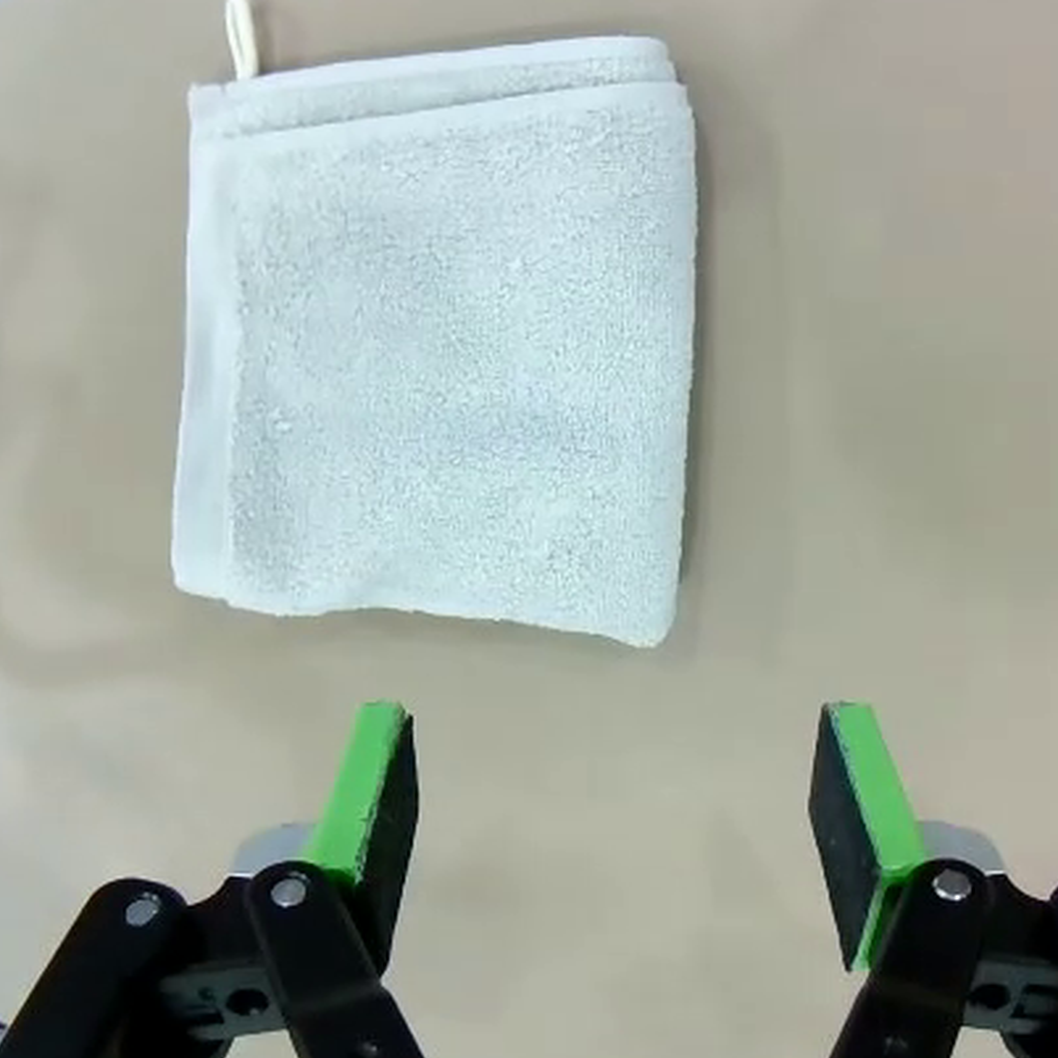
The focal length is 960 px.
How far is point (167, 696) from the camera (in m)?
0.387
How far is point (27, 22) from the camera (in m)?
0.322
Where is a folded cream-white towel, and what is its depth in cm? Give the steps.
Pixel: (435, 338)
Opposite edges: (412, 610), (455, 51)
Apparent size = √((455 - 412)² + (610 - 51)²) = 561 px
Actual size ≈ 19.3 cm
Depth = focal length · actual size / apparent size = 960 · 19.3 / 561 = 33.0 cm
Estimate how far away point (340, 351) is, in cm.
32.6
